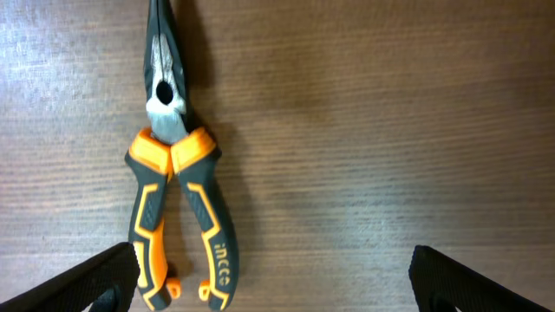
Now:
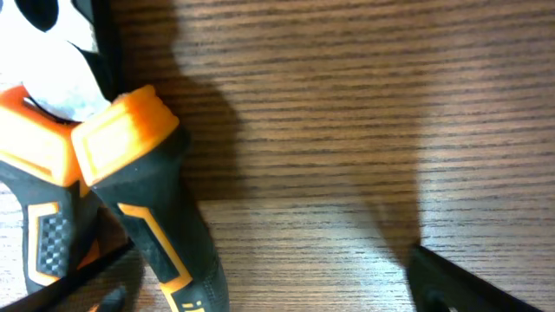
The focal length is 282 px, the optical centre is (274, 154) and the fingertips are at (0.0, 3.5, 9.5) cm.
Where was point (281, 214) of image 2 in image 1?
[269, 199]
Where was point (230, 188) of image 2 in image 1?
[240, 182]
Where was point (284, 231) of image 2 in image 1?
[272, 210]
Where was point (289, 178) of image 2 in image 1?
[273, 177]
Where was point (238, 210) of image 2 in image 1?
[244, 197]
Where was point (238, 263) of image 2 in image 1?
[244, 234]
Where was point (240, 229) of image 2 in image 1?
[245, 209]
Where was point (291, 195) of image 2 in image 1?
[275, 187]
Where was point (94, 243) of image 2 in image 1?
[164, 215]
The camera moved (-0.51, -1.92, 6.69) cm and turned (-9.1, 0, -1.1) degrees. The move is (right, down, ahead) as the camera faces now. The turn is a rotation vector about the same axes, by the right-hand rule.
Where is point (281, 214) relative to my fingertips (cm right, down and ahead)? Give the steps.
In image 1: (269, 199)
Lens distortion: small
Without the rotation = (269, 199) rotated by (9.1, 0, 1.1) degrees = (269, 154)
Shift in y = 154 - 214 = -60 px
Pixels from centre = 154 - 154 = 0 px
Depth = (focal length * move down - pixels from centre * move ahead) / shift = (282 * (-1.92) - 0 * 6.69) / (-60) = (-541.44 - 0) / (-60) = -541.44 / (-60) = 9.0 cm
Right of the camera = (x - centre x) * depth / focal length = (281 - 274) * 9.0 / 282 = 0.2 cm
Down from the camera = (y - centre y) * depth / focal length = (214 - 154) * 9.0 / 282 = 1.9 cm
Offset = (right, down, depth) - fingertips = (0.2, 1.9, 9.0) - (0.0, 3.5, 9.5) = (0.2, -1.6, -0.5) cm
If I closed now, would that point be between the fingertips? maybe
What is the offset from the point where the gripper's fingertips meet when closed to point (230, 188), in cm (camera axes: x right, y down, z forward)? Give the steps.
In image 1: (240, 182)
Lens distortion: small
Without the rotation = (240, 182) rotated by (9.1, 0, 1.1) degrees = (240, 136)
Shift in y = 136 - 188 = -52 px
Pixels from centre = 136 - 154 = -18 px
Depth = (focal length * move down - pixels from centre * move ahead) / shift = (282 * (-1.92) - (-18) * 6.69) / (-52) = (-541.44 - (-120.42)) / (-52) = -421.02 / (-52) = 8.1 cm
Right of the camera = (x - centre x) * depth / focal length = (230 - 274) * 8.1 / 282 = -1.3 cm
Down from the camera = (y - centre y) * depth / focal length = (188 - 154) * 8.1 / 282 = 1.0 cm
Offset = (right, down, depth) - fingertips = (-1.3, 1.0, 8.1) - (0.0, 3.5, 9.5) = (-1.3, -2.5, -1.4) cm
If I closed now, would that point be between the fingertips? no
